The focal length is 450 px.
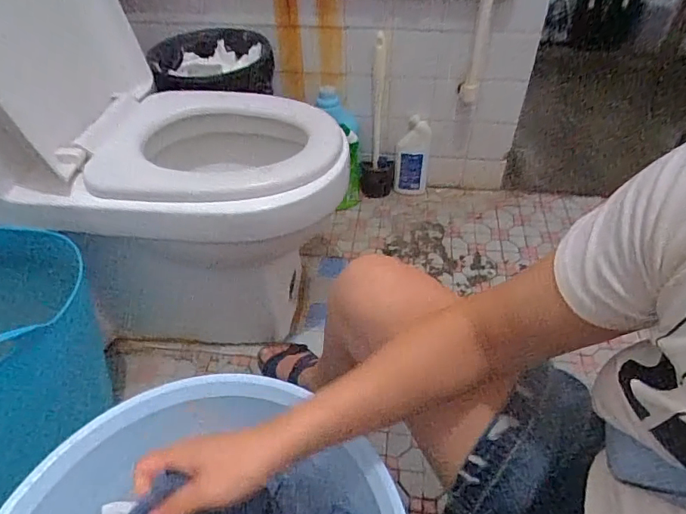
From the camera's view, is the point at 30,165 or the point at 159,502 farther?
the point at 30,165

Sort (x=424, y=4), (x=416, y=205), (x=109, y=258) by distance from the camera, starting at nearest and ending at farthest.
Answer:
(x=109, y=258)
(x=424, y=4)
(x=416, y=205)

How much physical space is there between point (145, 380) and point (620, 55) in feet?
8.239

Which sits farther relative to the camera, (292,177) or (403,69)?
(403,69)

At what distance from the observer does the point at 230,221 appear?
0.649 m

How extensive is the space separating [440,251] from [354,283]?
2.374ft

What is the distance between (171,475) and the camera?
346mm

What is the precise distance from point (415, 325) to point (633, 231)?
0.198 meters

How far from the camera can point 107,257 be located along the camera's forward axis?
0.853 meters

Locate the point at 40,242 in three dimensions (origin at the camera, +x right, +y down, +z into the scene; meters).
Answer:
(-0.479, -0.023, 0.720)

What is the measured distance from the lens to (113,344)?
97.3cm

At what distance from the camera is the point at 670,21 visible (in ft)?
7.185

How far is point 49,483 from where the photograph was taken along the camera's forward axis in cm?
47.3

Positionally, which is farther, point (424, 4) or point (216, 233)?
point (424, 4)

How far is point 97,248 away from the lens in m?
0.833

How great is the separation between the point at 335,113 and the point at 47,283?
0.732 m

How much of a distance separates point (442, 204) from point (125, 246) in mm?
833

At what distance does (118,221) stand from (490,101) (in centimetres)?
89.9

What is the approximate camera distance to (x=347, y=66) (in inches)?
51.14

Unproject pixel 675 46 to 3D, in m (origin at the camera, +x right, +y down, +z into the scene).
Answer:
(1.551, -0.983, 2.124)

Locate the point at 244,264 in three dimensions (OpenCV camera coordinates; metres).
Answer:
(-0.168, 0.012, 0.775)

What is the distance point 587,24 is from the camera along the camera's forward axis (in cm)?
221.1

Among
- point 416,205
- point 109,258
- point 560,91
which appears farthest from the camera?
point 560,91
